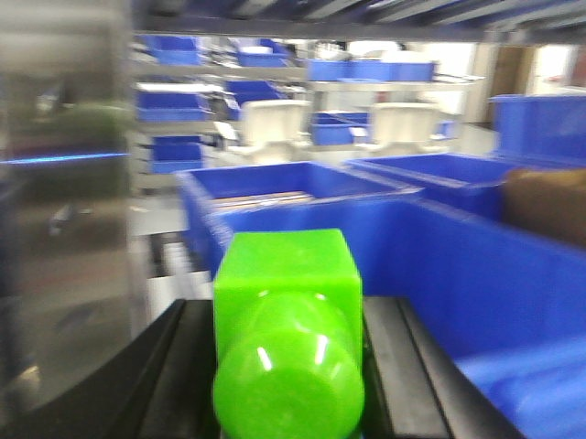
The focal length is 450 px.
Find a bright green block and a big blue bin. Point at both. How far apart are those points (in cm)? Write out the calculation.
Bright green block: pixel (287, 302), depth ≈ 9.1 cm
Big blue bin: pixel (493, 288), depth ≈ 54.1 cm
Difference in the image plane ≈ 26.7 cm
Depth difference = 54.1 − 9.1 = 45.0 cm
Straight-line distance = √(difference in the image plane² + depth difference²) = √(26.7² + 45.0²) = 52.3 cm
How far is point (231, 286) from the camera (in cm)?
9.3
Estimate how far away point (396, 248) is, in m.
0.710
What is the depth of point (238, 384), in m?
0.082
